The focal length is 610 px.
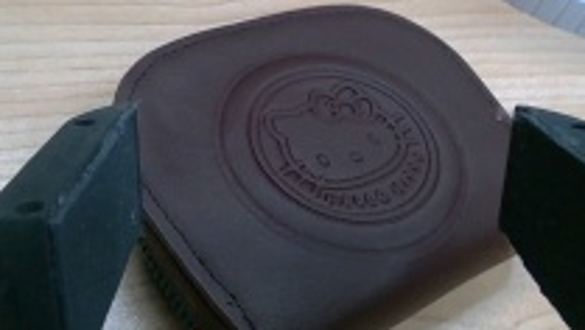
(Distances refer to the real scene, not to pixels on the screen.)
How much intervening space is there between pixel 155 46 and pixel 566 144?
136mm

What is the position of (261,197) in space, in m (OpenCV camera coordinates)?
(-0.007, 0.007, 0.136)

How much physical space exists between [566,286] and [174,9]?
0.156m

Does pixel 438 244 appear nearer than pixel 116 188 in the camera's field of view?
No

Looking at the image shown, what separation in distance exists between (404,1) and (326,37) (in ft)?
0.287

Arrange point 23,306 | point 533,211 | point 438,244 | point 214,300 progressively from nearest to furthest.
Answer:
point 23,306 < point 533,211 < point 214,300 < point 438,244

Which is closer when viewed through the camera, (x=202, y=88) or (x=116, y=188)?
(x=116, y=188)

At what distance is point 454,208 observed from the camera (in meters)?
0.147

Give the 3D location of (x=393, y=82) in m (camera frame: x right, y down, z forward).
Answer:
(0.027, -0.023, 0.167)

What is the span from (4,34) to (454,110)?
132 millimetres

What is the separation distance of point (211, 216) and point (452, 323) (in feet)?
0.235

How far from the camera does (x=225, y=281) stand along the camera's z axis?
0.404ft

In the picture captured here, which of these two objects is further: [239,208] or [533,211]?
[239,208]

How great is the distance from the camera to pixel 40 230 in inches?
2.59

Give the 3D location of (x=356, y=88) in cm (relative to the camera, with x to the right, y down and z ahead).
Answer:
(1.7, -2.1, 16.2)

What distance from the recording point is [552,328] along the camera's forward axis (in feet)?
0.556

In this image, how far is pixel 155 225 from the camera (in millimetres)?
127

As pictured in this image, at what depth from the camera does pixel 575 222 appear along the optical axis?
0.283 feet

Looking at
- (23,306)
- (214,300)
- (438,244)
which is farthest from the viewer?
(438,244)

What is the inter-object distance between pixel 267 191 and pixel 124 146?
0.051 metres

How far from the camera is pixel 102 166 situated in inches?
3.15

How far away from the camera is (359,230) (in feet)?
0.450

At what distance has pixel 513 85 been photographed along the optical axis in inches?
9.08
